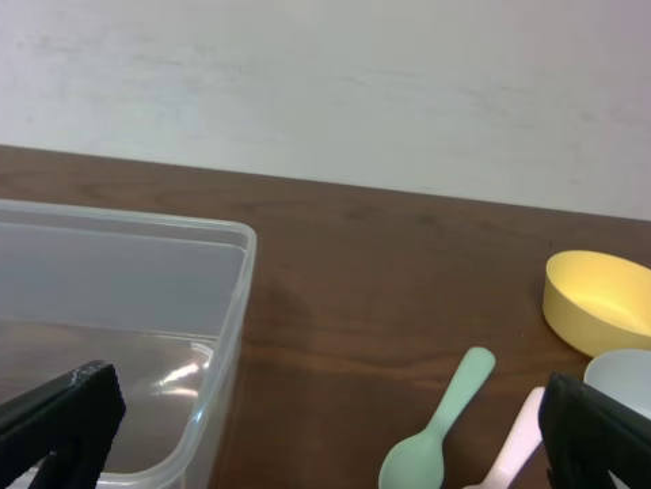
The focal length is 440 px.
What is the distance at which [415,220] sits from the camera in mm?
542

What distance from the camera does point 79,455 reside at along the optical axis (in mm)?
83

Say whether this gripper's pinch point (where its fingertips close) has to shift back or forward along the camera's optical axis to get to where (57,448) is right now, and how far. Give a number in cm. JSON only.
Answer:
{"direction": "back", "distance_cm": 1.9}

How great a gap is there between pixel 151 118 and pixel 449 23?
393mm

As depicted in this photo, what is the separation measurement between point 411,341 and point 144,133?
0.454 metres

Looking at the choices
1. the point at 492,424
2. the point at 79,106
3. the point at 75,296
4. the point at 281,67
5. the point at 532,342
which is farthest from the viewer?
the point at 79,106

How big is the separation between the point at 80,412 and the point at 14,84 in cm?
65.5

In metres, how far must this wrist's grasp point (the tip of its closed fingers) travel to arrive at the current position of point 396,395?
0.233

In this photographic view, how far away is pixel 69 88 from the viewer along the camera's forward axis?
56.9cm

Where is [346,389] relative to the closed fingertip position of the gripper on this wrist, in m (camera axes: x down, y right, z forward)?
(0.068, 0.015, 0.217)

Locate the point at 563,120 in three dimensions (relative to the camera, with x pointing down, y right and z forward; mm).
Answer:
(-158, 303, 556)

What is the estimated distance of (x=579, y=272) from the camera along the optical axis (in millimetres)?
421

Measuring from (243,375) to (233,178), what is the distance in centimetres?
34.3

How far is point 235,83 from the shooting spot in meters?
0.550

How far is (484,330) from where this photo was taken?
37.8 centimetres

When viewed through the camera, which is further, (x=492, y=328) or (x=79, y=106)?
(x=79, y=106)

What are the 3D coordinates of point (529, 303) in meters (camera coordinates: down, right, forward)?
(0.056, 0.195, 0.420)

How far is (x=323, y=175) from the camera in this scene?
1.996ft

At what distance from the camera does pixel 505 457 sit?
0.273 m

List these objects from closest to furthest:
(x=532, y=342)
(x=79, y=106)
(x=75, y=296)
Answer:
1. (x=75, y=296)
2. (x=532, y=342)
3. (x=79, y=106)

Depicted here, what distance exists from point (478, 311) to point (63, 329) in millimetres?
346

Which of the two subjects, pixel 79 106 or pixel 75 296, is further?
pixel 79 106

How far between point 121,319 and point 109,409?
265mm

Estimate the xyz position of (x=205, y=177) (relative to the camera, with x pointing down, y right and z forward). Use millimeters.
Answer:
(-90, -161, 591)

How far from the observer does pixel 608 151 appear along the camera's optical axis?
1.881 ft

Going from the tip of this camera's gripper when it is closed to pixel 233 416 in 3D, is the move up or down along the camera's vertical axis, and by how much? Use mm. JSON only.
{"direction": "down", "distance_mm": 76}
